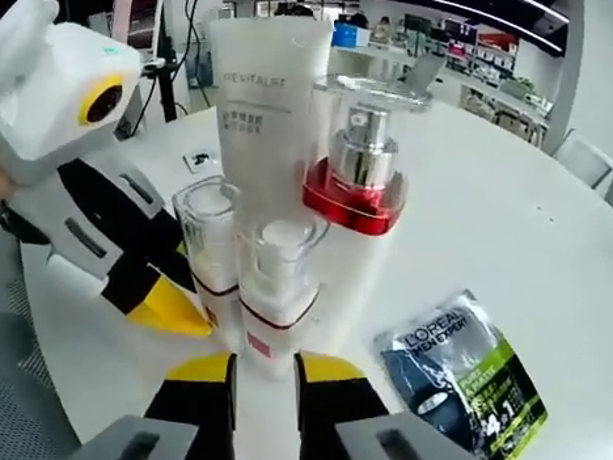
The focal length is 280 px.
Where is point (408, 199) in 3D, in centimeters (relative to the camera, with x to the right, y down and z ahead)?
(12.6, -3.7, 32.5)

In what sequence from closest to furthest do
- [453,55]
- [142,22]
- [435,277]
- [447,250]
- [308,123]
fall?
[308,123] → [435,277] → [447,250] → [142,22] → [453,55]

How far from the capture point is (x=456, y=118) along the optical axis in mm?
678

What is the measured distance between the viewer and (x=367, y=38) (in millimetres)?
2459

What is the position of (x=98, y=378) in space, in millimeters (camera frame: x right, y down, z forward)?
(-142, 107, 133)

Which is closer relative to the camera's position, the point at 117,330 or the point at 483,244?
the point at 117,330

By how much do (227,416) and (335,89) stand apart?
102 millimetres

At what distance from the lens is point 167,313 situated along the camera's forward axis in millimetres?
119

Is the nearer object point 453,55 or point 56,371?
point 56,371

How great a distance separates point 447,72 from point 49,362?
2736 mm

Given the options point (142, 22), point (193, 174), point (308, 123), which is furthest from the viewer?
point (142, 22)

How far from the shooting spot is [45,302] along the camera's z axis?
0.533ft

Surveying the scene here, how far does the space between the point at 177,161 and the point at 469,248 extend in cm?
39.4

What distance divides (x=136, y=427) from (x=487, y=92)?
2.475 metres

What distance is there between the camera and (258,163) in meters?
0.116

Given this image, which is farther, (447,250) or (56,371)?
(447,250)

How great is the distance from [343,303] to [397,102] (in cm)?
8.8

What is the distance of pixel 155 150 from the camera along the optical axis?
383 millimetres

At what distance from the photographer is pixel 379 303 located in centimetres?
21.2

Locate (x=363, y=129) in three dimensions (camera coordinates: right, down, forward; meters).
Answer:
(0.019, -0.032, 0.084)

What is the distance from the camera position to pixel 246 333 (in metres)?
0.128

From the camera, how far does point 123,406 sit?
124 millimetres

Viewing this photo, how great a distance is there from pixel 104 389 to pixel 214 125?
1.490 feet
